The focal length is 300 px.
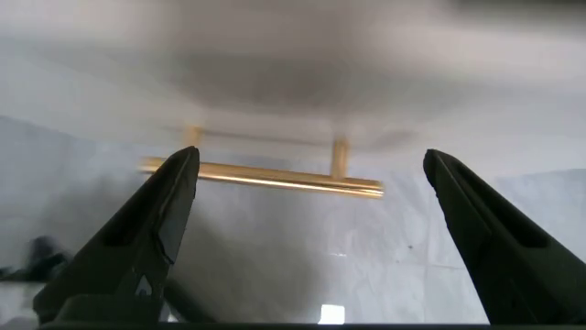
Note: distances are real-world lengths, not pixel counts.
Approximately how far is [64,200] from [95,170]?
8.6 centimetres

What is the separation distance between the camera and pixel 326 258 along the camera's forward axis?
0.564 m

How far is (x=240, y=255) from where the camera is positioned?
0.576 metres

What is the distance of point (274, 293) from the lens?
56.4 centimetres

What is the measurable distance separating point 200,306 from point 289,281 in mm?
184

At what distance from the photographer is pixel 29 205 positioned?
60.3cm

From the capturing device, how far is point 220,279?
1.905 ft

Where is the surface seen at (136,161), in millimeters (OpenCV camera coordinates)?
(-311, -5, 600)

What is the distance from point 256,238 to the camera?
57.3 cm

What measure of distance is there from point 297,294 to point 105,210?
0.411 meters

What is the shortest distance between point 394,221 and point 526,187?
25.6 centimetres

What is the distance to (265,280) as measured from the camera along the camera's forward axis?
0.568 m

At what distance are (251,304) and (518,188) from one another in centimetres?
55.3

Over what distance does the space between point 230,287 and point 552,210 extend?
2.042ft

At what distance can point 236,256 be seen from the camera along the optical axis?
577mm

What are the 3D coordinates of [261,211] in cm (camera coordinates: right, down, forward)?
(-5.7, 9.0, 57.4)

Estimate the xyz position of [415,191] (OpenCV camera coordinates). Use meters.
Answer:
(0.235, 0.051, 0.568)

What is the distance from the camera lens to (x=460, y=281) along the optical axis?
560 millimetres
